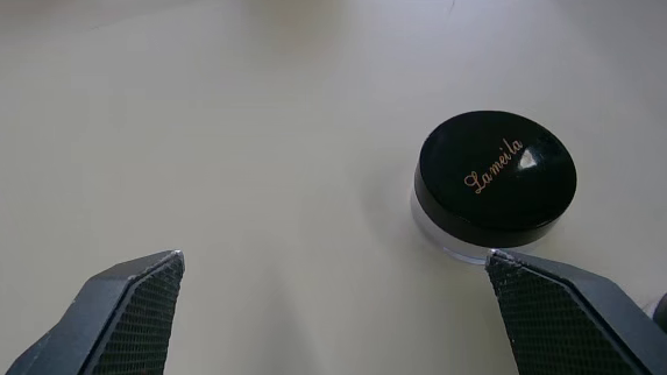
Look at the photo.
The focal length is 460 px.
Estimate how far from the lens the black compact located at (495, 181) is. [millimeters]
152mm

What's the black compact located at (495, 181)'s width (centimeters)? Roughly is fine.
5cm

